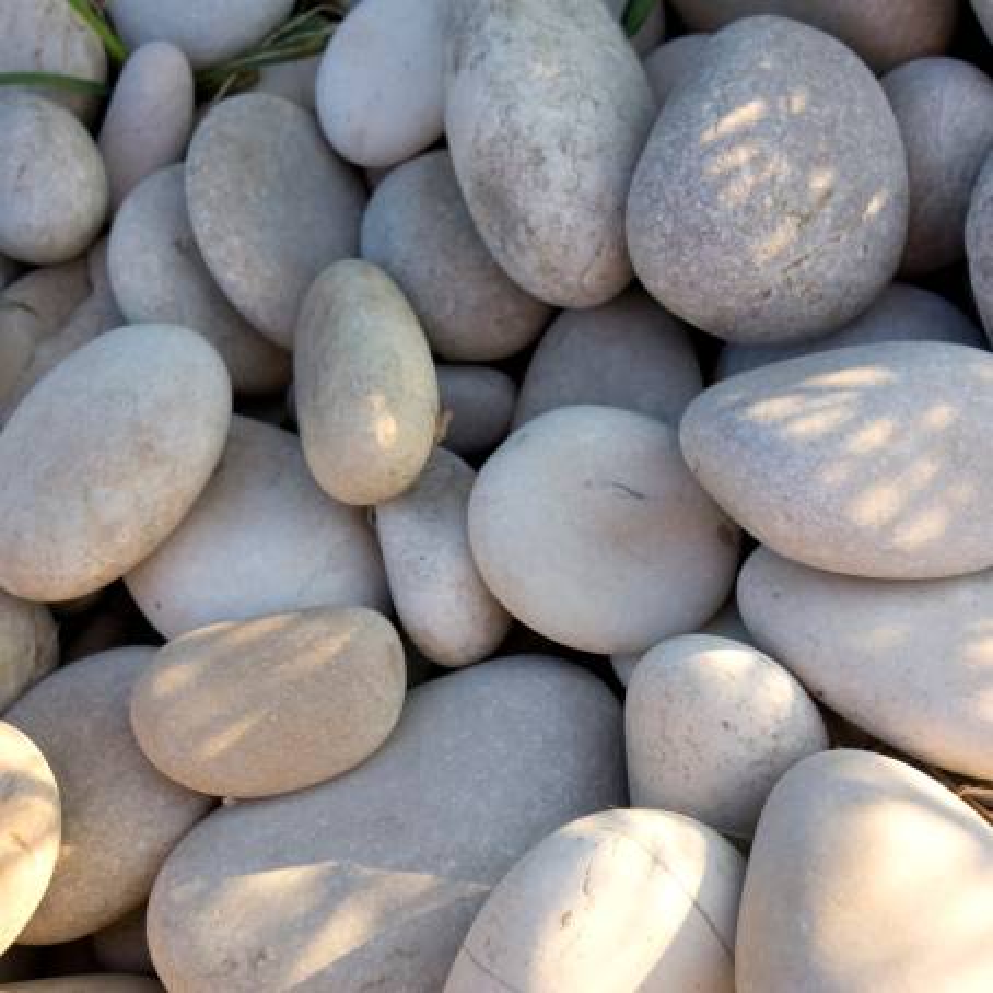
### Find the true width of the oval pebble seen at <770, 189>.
It's about 0.061 metres across.

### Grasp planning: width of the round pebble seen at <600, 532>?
Roughly 0.061 metres.

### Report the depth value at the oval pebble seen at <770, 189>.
Roughly 0.433 metres from the viewpoint.

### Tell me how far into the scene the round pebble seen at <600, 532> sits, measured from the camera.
Estimated at 0.440 metres.

